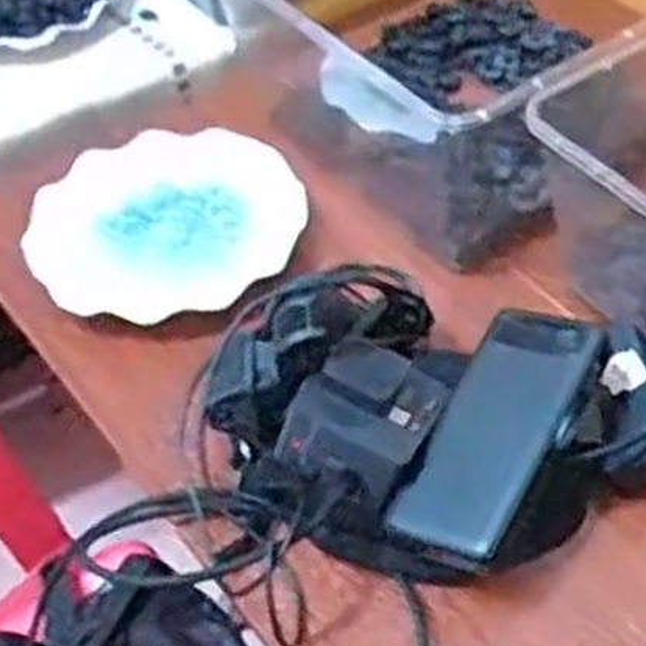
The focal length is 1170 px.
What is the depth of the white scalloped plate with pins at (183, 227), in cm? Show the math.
Opposite edges: (23, 257), (308, 194)
Physical size ~ 20.4 cm
Apparent size = sqrt((308 - 23)**2 + (257 - 194)**2) = 292 px
Distance from the camera = focal length * physical size / apparent size = 1170 * 20.4 / 292 = 81.7 cm
